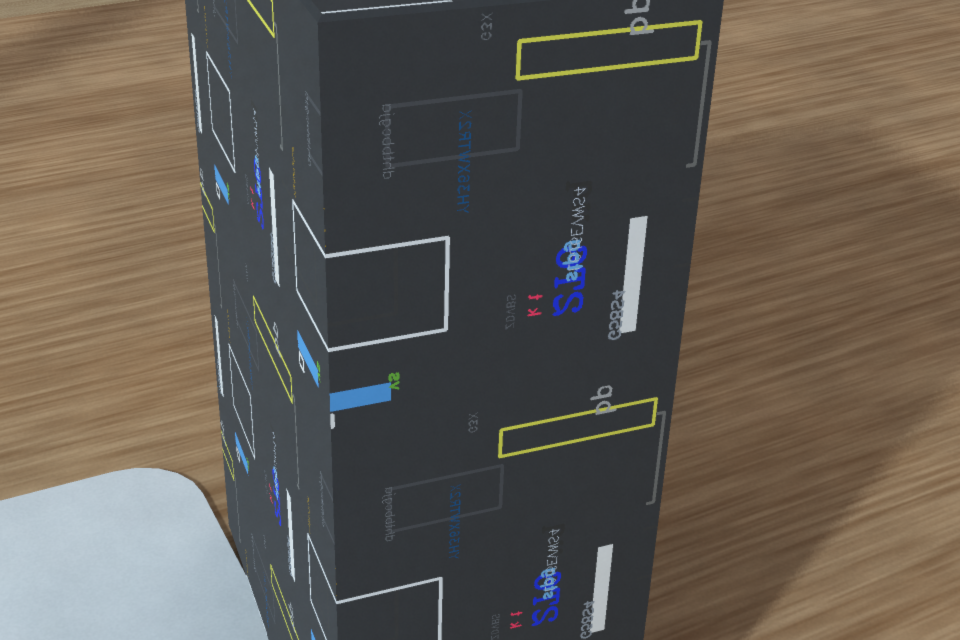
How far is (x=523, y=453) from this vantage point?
0.214m

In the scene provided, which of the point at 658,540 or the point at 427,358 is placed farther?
the point at 658,540

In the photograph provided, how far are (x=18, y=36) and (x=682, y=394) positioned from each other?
37.1 cm

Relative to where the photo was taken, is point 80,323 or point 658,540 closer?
point 658,540

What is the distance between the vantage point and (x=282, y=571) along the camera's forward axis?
262 mm

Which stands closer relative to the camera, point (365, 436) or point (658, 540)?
point (365, 436)

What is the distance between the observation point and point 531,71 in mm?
181

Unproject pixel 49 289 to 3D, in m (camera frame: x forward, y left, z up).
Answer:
(0.422, 0.132, 0.009)

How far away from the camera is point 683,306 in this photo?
211 mm

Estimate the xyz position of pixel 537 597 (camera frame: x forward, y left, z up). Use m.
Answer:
(0.232, -0.010, -0.047)

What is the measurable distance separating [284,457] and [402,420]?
44 millimetres

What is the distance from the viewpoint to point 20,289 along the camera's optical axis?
0.421m

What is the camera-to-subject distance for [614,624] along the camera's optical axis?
243 mm

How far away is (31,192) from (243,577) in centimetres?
21.9

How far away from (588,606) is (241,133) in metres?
0.099

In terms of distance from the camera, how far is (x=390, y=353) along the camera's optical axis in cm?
19.6

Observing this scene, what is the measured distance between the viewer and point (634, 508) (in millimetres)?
230

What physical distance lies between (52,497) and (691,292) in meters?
0.202

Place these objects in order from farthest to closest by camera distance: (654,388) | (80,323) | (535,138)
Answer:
(80,323) > (654,388) > (535,138)

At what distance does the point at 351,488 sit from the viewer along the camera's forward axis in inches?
8.09

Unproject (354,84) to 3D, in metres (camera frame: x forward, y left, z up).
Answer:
(0.173, 0.016, 0.030)

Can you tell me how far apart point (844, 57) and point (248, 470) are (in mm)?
420

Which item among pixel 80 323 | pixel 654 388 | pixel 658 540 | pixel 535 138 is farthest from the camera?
pixel 80 323
